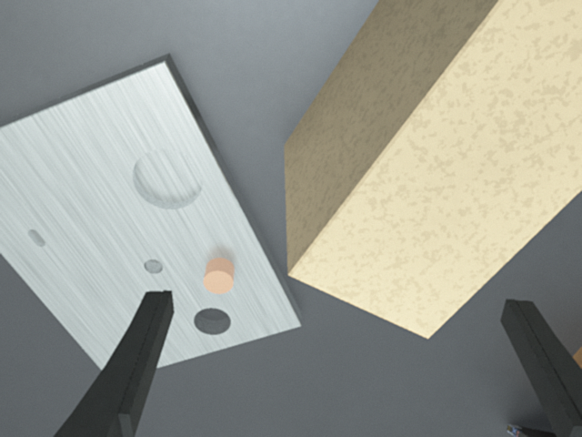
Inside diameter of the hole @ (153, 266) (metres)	0.009 m
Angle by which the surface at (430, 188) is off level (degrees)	0 deg
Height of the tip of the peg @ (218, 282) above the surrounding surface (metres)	0.010 m
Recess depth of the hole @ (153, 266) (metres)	0.009 m
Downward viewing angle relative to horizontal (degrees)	56 deg
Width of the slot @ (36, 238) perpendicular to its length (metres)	0.005 m
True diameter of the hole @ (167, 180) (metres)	0.032 m
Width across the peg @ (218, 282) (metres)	0.015 m
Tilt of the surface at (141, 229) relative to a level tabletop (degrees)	0 deg
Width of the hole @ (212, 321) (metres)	0.021 m
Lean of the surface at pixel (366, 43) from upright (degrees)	0 deg
